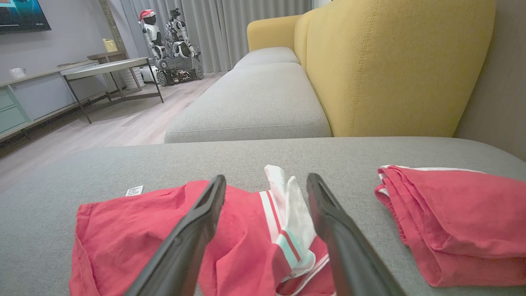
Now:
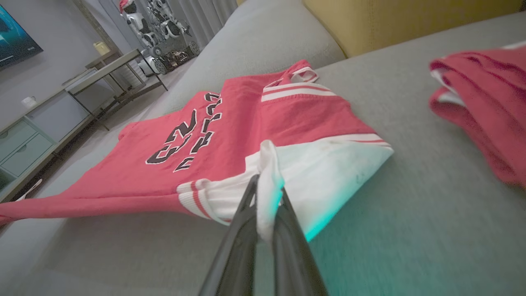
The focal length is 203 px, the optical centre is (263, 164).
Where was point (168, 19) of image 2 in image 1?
[182, 41]
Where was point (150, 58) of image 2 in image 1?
[154, 68]
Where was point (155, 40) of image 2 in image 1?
[164, 53]
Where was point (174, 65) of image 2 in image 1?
[175, 81]
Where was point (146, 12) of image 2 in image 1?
[163, 28]
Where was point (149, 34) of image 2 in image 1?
[160, 47]
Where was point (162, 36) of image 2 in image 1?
[172, 53]
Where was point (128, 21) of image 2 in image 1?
[144, 30]
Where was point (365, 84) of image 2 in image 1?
[341, 164]
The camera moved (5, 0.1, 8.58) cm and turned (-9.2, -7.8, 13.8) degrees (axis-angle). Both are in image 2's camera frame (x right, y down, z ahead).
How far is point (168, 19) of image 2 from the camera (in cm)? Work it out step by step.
Match in image 1: (182, 41)
Lens distortion: small
With the camera's turn undone = (182, 41) rotated by (9.2, 7.8, -13.8) degrees = (174, 22)
Parallax in x = 174 - 168 = 6 px, too small to triangulate
Estimated depth ≈ 276.3 cm
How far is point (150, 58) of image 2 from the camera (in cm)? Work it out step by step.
Match in image 1: (154, 68)
Lens distortion: small
With the camera's turn undone = (154, 68) rotated by (9.2, 7.8, -13.8) degrees = (157, 61)
Parallax in x = 157 - 150 = 7 px, too small to triangulate
Estimated depth ≈ 303.3 cm
